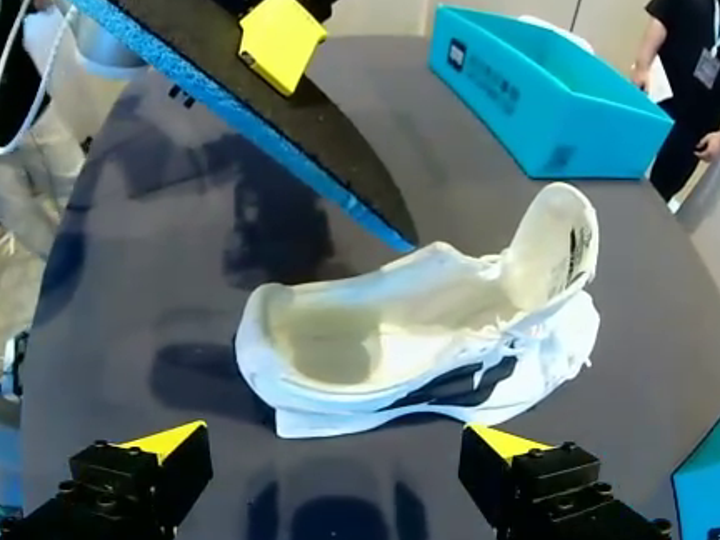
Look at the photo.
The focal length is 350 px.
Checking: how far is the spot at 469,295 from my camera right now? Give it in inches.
about 8.7 in

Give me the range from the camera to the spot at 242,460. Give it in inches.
about 8.7 in

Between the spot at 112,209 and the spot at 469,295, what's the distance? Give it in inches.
about 16.6 in

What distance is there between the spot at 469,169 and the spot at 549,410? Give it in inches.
about 11.9 in

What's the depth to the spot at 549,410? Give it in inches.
about 10.0 in

